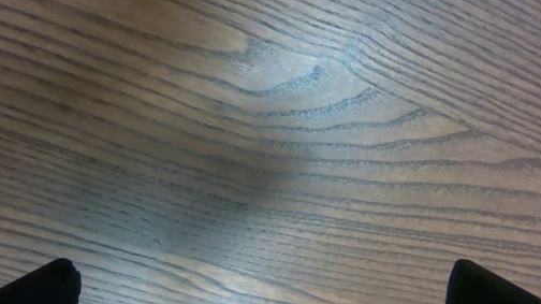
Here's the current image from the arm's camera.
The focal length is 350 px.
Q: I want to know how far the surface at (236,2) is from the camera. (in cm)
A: Roughly 16.4 cm.
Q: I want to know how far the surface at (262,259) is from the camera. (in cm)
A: Roughly 20.0 cm.
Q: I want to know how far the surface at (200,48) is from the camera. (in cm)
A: Roughly 16.7 cm.
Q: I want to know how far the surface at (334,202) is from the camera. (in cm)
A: Roughly 19.8 cm.
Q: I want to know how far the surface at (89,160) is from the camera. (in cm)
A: Roughly 17.2 cm.
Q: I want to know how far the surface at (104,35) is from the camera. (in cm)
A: Roughly 15.9 cm.
